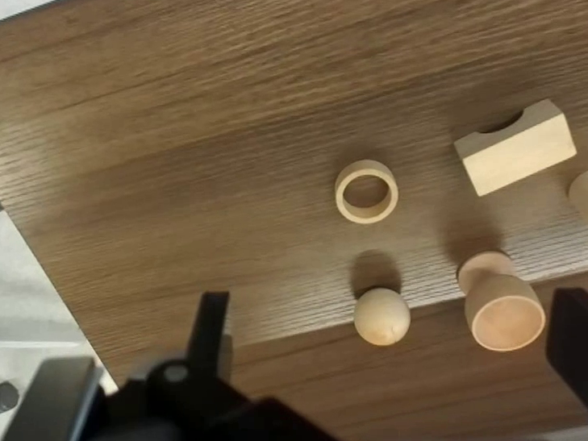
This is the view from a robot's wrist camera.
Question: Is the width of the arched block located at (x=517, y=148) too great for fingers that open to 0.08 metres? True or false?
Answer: False.

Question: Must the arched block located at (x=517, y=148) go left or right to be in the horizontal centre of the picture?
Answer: left

